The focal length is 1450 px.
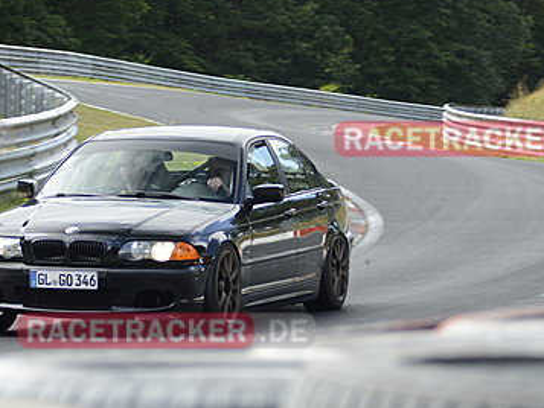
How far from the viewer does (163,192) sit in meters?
11.6

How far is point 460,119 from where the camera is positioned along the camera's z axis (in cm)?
4511

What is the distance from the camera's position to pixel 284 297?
12.2 meters

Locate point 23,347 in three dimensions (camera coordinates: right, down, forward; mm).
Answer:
(-1723, 1001, 10010)

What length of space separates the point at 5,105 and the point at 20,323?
64.8ft

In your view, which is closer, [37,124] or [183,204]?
[183,204]

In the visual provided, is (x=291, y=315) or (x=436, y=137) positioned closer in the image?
(x=291, y=315)

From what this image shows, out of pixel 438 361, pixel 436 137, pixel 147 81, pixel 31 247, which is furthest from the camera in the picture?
pixel 147 81

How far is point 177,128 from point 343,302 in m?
2.33

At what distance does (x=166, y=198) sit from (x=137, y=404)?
26.8 feet

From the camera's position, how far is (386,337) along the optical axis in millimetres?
3983

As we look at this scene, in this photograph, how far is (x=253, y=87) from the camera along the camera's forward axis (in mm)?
61548

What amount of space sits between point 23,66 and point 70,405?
54.1m

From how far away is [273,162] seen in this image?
40.7 ft

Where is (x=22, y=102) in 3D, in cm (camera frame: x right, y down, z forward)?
(-509, -207, 2934)

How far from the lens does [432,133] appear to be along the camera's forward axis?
1879 inches

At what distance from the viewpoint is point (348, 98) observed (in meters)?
65.5

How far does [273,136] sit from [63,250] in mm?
2921

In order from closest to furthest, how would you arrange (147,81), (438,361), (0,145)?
1. (438,361)
2. (0,145)
3. (147,81)

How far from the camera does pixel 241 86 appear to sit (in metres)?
61.9

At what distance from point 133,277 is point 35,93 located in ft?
59.9

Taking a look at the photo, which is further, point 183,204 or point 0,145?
point 0,145

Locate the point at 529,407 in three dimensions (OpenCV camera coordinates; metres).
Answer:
(0.48, 0.38, 2.79)
